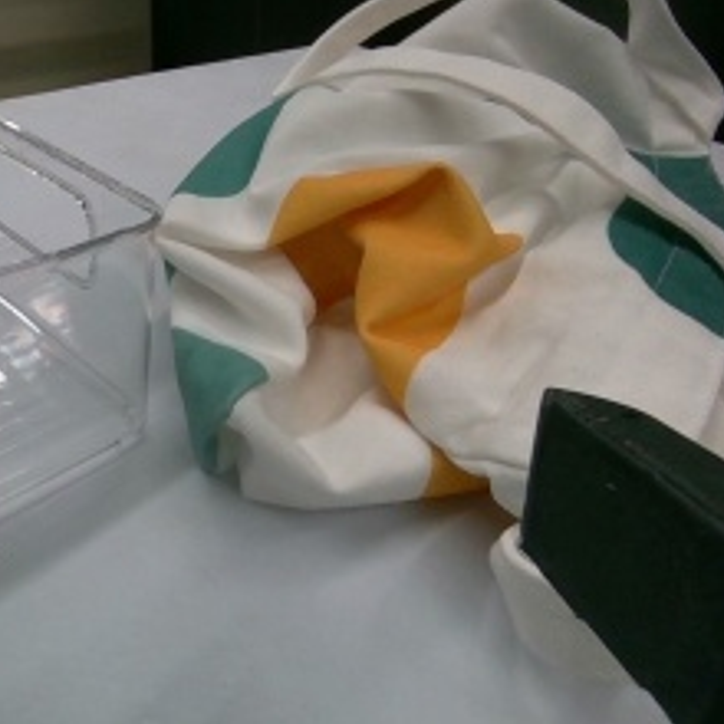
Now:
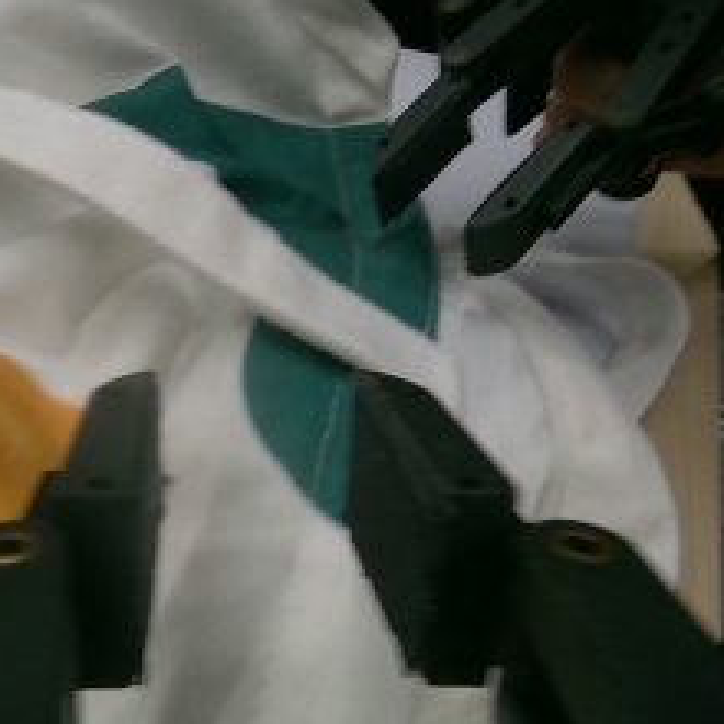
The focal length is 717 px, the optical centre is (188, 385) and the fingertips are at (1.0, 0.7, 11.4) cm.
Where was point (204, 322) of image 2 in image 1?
[565, 219]
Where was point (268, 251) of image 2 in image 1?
[635, 166]
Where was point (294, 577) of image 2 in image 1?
[643, 316]
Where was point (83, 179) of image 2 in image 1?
[525, 100]
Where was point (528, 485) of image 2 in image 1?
out of view
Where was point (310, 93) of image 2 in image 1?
[644, 126]
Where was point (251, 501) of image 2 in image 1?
[613, 283]
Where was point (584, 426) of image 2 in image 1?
out of view
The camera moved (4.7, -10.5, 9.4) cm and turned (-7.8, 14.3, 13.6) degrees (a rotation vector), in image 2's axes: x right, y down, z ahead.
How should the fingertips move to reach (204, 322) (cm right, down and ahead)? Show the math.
Same point in image 1: (565, 219)
Lens distortion: small
Without the rotation = (565, 219) rotated by (7.8, -14.3, -13.6) degrees = (315, 70)
Shift in y = 70 - 322 = -252 px
Pixels from centre = 70 - 385 = -315 px
Depth = (focal length × move down - pixels from centre × move ahead) / shift = (717 × (-10.5) - (-315) × 9.4) / (-252) = (-7528.5 - (-2961)) / (-252) = -4567.5 / (-252) = 18.1 cm
Right of the camera = (x - centre x) × depth / focal length = (204 - 188) × 18.1 / 717 = 0.4 cm
Down from the camera = (y - centre y) × depth / focal length = (322 - 385) × 18.1 / 717 = -1.6 cm
Offset = (right, down, depth) - fingertips = (0.4, -1.6, 18.1) - (1.0, 0.7, 11.4) = (-0.6, -2.3, 6.7) cm
Between the fingers? no
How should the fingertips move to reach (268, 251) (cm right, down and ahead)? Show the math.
Same point in image 1: (635, 166)
Lens distortion: small
Without the rotation = (635, 166) rotated by (7.8, -14.3, -13.6) degrees = (366, 8)
Shift in y = 8 - 251 = -243 px
Pixels from centre = 8 - 385 = -377 px
Depth = (focal length × move down - pixels from centre × move ahead) / shift = (717 × (-10.5) - (-377) × 9.4) / (-243) = (-7528.5 - (-3543.8)) / (-243) = -3984.7 / (-243) = 16.4 cm
Right of the camera = (x - centre x) × depth / focal length = (268 - 188) × 16.4 / 717 = 1.8 cm
Down from the camera = (y - centre y) × depth / focal length = (251 - 385) × 16.4 / 717 = -3.1 cm
Offset = (right, down, depth) - fingertips = (1.8, -3.1, 16.4) - (1.0, 0.7, 11.4) = (0.8, -3.8, 5.0) cm
Between the fingers? no
